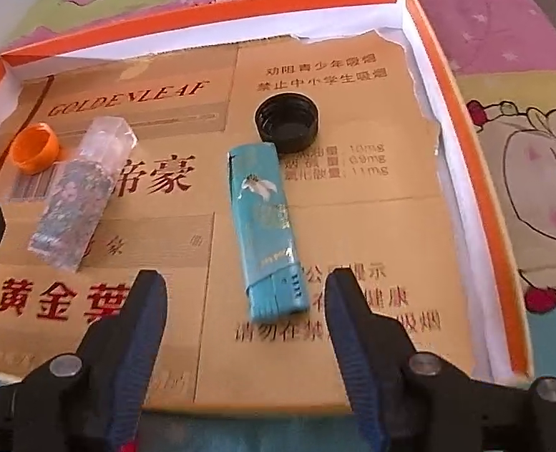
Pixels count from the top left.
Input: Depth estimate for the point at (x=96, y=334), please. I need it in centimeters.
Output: 9.0cm
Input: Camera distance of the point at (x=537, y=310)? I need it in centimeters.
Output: 15.1cm
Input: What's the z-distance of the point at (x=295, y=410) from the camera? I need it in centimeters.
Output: 14.8cm
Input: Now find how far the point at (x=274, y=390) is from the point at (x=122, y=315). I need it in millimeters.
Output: 76mm
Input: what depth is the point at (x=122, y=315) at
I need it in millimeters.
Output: 97mm
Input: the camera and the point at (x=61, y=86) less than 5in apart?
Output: No
